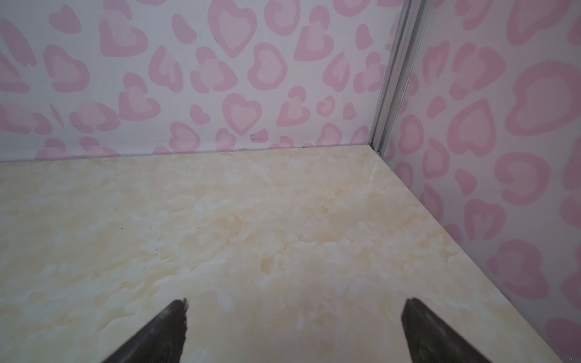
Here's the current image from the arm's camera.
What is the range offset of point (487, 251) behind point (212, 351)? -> approximately 0.121 metres
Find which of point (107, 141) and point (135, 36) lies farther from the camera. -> point (107, 141)
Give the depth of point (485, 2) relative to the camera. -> approximately 0.284 metres
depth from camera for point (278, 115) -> approximately 0.447 metres
